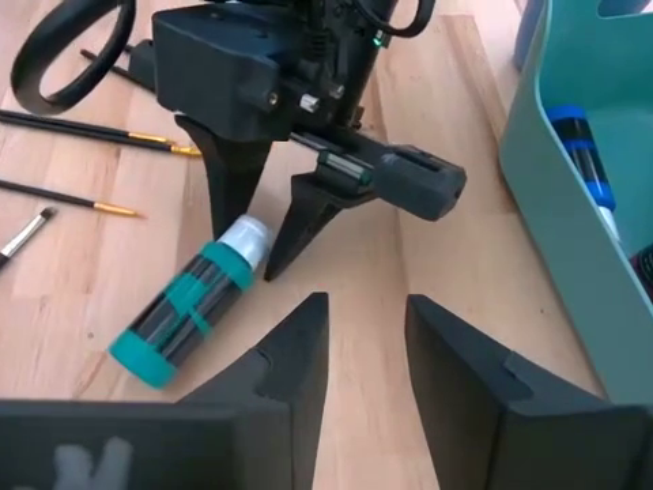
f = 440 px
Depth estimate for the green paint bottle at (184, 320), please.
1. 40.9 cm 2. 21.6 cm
2. 21.6 cm
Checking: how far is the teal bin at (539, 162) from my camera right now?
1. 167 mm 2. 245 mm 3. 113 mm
2. 245 mm
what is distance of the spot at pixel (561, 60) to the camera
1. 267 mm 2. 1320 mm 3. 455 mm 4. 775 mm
1. 267 mm
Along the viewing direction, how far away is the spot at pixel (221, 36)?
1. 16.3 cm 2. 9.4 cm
1. 16.3 cm
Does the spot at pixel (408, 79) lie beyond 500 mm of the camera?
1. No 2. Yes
1. No
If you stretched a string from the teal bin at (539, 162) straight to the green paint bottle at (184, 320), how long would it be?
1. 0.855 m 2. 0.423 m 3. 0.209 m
3. 0.209 m
